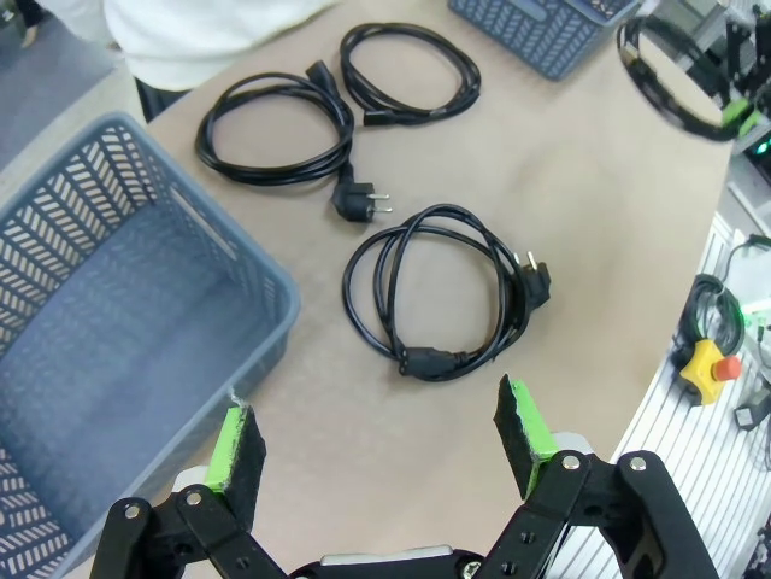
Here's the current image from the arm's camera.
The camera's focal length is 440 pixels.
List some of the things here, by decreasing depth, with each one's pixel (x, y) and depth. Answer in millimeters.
- coiled black power cable: [710, 311]; 633 mm
- blue plastic basket: [553, 37]; 457 mm
- coiled black power cable: [380, 109]; 445 mm
- coiled black power cable: [319, 88]; 421 mm
- coiled black power cable: [522, 290]; 389 mm
- blue plastic basket: [133, 306]; 345 mm
- coiled black power cable: [645, 77]; 275 mm

